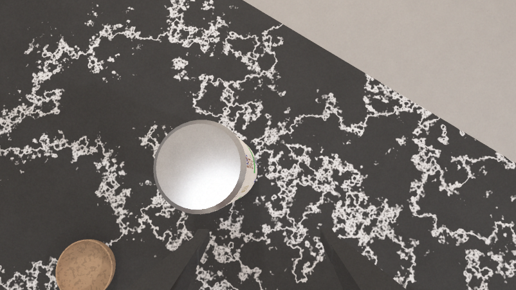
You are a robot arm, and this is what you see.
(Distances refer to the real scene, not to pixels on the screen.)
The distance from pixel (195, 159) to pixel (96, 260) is 20.7 cm.
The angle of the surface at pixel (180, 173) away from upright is 90 degrees.
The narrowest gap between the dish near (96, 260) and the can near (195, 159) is 11.6 cm.
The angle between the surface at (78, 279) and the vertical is 90 degrees.
